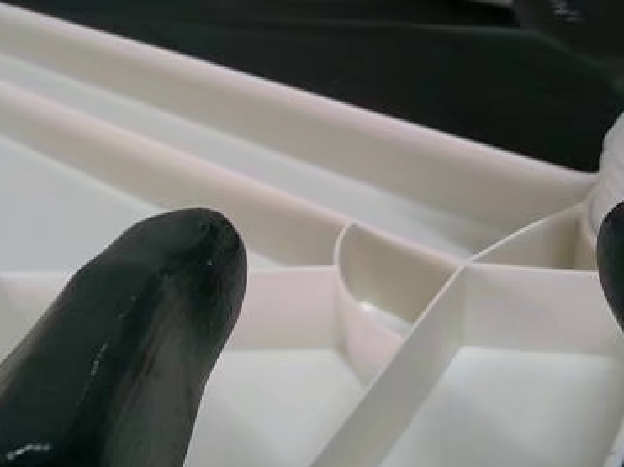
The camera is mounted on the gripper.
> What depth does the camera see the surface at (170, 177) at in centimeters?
Roughly 24.9 cm from the viewpoint.
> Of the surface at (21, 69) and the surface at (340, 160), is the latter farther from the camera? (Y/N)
N.
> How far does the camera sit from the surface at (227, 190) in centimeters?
23.4 cm.
